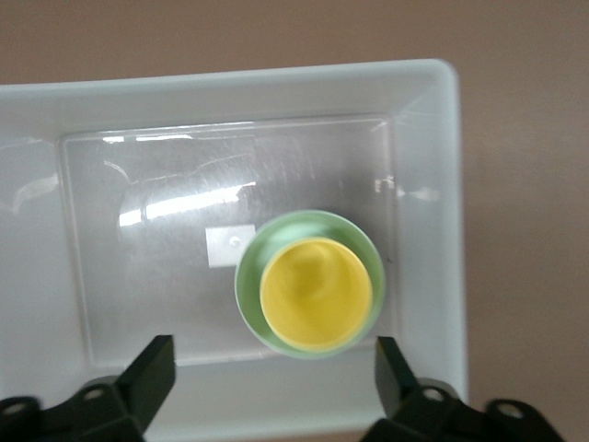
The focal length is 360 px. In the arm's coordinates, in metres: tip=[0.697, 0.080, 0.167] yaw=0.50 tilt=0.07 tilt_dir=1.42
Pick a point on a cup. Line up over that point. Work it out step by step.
Cup: at (315, 293)
Where the gripper would land: (278, 303)
Error right in the image ≈ 0.031 m
Error up in the image ≈ -0.003 m
Image right, in the arm's axes = (cos(yaw), sin(yaw)) = (cos(0.50), sin(0.50)) = (0.878, 0.479)
Image up, in the arm's axes = (-sin(yaw), cos(yaw)) = (-0.479, 0.878)
Move = error right × image right + error up × image up = 0.031 × (0.878, 0.479) + (-0.003) × (-0.479, 0.878) = (0.029, 0.012) m
Goal = tip + move = (0.697, 0.080) + (0.029, 0.012) = (0.726, 0.092) m
Length of the move = √(0.029² + 0.012²) = 0.031 m
Lined up already (within 0.02 m)? 0.031 ≥ 0.02, so no
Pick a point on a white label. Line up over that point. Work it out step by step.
White label: at (228, 245)
Where the gripper would land: (278, 303)
Error right in the image ≈ -0.046 m
Error up in the image ≈ 0.039 m
Image right, in the arm's axes = (cos(yaw), sin(yaw)) = (cos(0.50), sin(0.50)) = (0.878, 0.479)
Image up, in the arm's axes = (-sin(yaw), cos(yaw)) = (-0.479, 0.878)
Move = error right × image right + error up × image up = -0.046 × (0.878, 0.479) + 0.039 × (-0.479, 0.878) = (-0.059, 0.012) m
Goal = tip + move = (0.697, 0.080) + (-0.059, 0.012) = (0.638, 0.092) m
Length of the move = √((-0.059)² + 0.012²) = 0.060 m
Lined up already (within 0.02 m)? 0.060 ≥ 0.02, so no
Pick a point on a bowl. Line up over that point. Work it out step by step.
Bowl: at (248, 280)
Where the gripper would land: (278, 303)
Error right in the image ≈ -0.024 m
Error up in the image ≈ 0.015 m
Image right, in the arm's axes = (cos(yaw), sin(yaw)) = (cos(0.50), sin(0.50)) = (0.878, 0.479)
Image up, in the arm's axes = (-sin(yaw), cos(yaw)) = (-0.479, 0.878)
Move = error right × image right + error up × image up = -0.024 × (0.878, 0.479) + 0.015 × (-0.479, 0.878) = (-0.028, 0.002) m
Goal = tip + move = (0.697, 0.080) + (-0.028, 0.002) = (0.669, 0.082) m
Length of the move = √((-0.028)² + 0.002²) = 0.028 m
Lined up already (within 0.02 m)? 0.028 ≥ 0.02, so no
